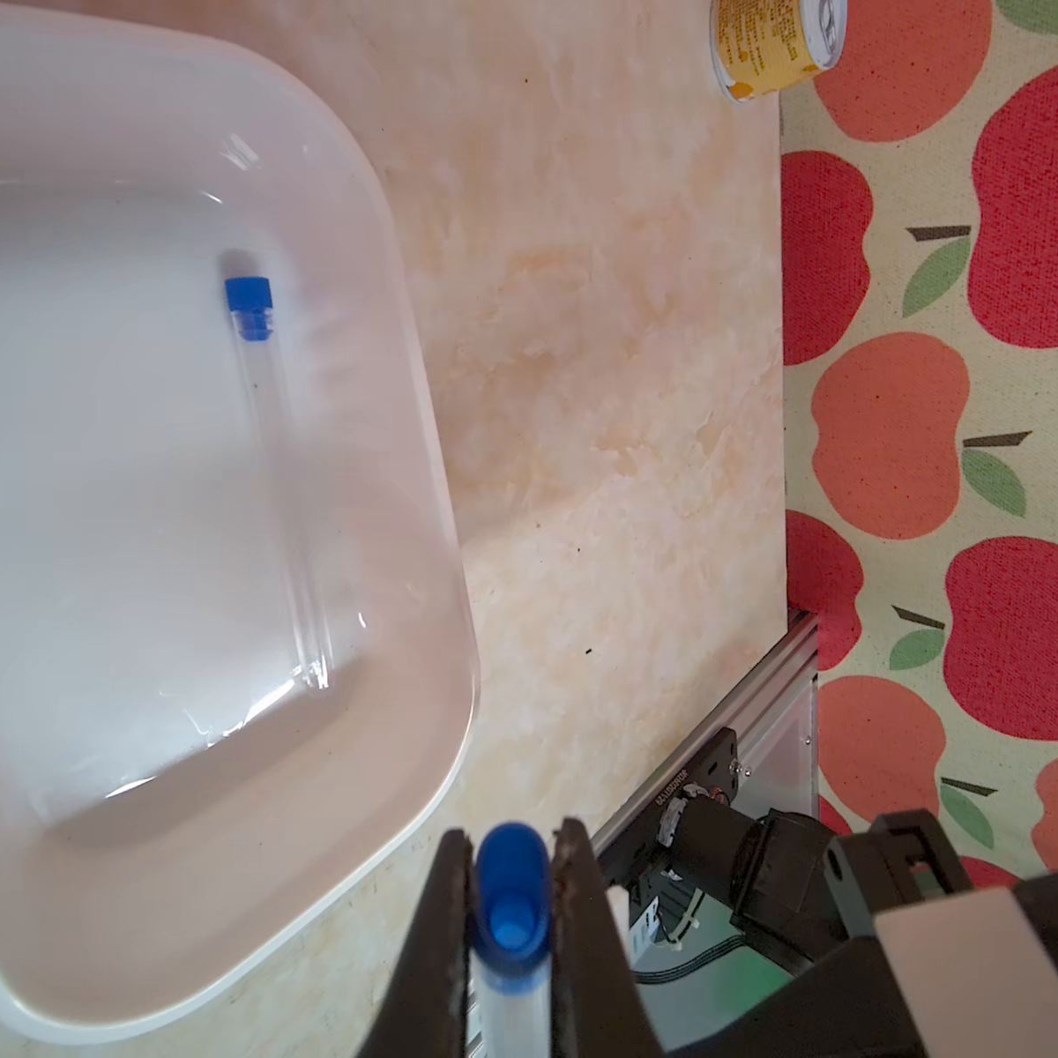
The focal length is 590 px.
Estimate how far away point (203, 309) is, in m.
0.215
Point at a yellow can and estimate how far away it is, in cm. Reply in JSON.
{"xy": [778, 41], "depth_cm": 39.3}
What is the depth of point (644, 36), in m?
0.370
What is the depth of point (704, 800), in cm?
47.6
